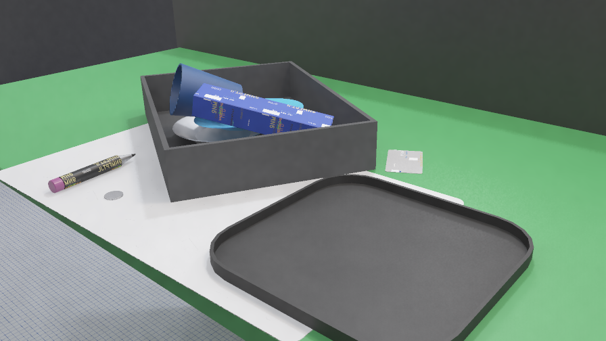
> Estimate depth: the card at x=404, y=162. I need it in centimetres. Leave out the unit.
86
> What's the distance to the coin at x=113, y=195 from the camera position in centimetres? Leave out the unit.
77
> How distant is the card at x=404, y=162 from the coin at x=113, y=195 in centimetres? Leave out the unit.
43
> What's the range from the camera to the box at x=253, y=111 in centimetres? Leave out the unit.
83
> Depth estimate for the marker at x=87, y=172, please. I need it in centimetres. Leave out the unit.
81
